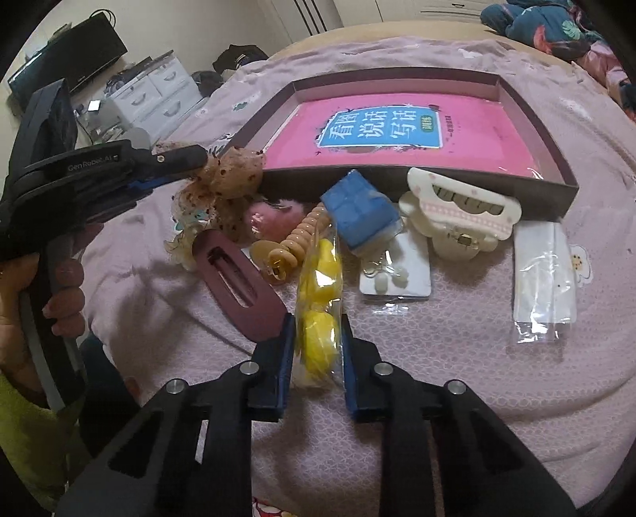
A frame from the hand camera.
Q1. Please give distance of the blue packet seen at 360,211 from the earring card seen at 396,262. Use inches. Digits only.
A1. 1.4

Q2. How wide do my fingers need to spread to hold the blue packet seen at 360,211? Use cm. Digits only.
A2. 3.0

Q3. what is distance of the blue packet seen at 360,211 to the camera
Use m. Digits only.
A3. 0.121

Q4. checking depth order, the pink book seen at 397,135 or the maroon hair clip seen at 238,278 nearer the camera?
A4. maroon hair clip

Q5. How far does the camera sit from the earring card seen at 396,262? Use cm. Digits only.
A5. 13.2

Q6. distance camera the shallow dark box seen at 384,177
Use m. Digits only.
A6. 0.139

